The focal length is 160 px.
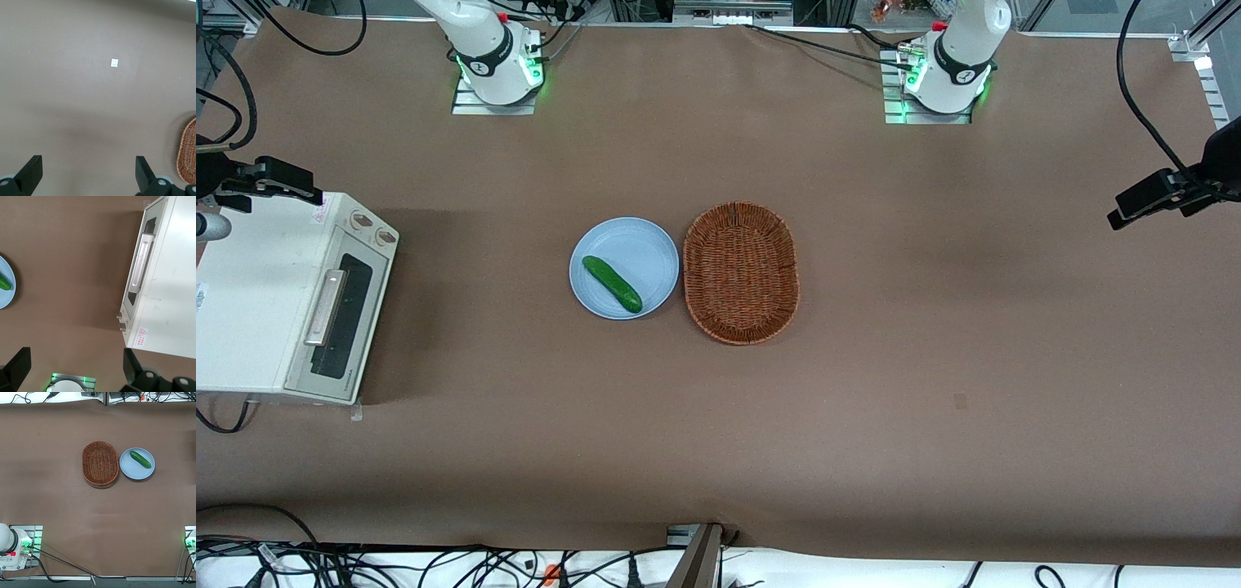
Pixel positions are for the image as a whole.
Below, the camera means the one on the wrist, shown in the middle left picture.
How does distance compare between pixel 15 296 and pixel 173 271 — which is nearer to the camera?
pixel 173 271

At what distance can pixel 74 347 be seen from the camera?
2.124 feet

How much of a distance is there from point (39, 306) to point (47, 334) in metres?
0.126

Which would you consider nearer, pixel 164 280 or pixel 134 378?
pixel 134 378

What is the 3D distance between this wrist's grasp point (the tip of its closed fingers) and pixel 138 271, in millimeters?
253

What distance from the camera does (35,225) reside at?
49.5cm

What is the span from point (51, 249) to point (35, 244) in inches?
2.23

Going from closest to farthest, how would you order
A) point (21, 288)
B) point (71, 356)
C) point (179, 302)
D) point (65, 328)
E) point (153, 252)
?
point (153, 252) < point (179, 302) < point (21, 288) < point (65, 328) < point (71, 356)

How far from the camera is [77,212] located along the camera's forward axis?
48.7 centimetres

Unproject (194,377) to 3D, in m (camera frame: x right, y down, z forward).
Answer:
(0.421, 0.368, 0.705)

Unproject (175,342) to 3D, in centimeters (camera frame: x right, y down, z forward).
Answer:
(19.3, 12.1, 39.9)

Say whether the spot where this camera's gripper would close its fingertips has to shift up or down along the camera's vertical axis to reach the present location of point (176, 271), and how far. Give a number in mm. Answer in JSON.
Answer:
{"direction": "up", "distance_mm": 103}

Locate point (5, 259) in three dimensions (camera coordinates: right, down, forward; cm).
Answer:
(-31.9, -11.9, 52.4)

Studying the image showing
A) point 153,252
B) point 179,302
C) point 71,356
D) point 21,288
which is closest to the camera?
point 153,252

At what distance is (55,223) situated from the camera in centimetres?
49.5

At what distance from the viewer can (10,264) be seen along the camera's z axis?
530mm

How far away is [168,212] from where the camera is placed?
30.8 cm

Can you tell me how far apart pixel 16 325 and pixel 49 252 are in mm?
321

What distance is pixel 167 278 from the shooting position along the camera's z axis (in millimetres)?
347

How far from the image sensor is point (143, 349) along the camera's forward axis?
1.334 ft

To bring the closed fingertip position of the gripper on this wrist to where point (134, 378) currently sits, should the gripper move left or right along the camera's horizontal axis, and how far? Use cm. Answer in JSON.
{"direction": "right", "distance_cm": 4.2}

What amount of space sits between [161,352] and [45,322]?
419 millimetres

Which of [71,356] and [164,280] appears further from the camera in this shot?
[71,356]

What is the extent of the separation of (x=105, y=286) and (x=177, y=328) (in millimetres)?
268

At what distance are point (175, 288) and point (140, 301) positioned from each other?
0.264 feet

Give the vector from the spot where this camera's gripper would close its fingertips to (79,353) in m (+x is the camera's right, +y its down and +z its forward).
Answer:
(-0.063, 0.199, 0.504)

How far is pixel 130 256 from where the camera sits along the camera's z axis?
1.756ft
